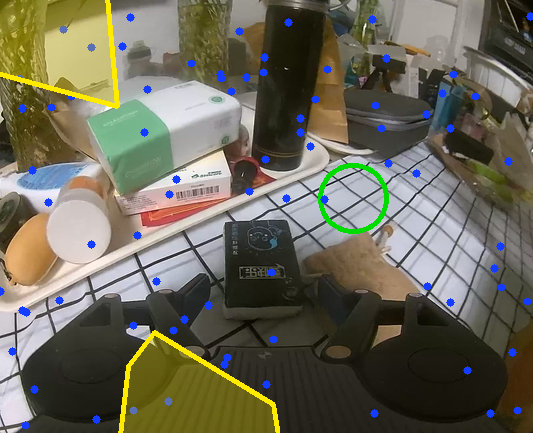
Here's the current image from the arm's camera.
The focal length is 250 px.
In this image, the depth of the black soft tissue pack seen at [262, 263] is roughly 16 cm.
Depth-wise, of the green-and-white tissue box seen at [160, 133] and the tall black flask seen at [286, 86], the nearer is the green-and-white tissue box.
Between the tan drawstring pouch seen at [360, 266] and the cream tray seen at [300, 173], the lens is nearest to the tan drawstring pouch.
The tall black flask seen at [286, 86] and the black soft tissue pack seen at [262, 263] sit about 18 cm from each other.
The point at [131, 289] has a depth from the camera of 16 cm.
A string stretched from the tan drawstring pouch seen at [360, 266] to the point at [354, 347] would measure 13 cm.
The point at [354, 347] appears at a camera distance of 6 cm.
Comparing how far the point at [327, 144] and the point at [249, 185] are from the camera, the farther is the point at [327, 144].
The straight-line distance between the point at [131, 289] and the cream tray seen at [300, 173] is 20 cm.
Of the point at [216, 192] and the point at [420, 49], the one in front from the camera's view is the point at [216, 192].
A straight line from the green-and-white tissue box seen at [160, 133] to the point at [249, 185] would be 11 cm long.
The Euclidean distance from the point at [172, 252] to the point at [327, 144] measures 25 cm.
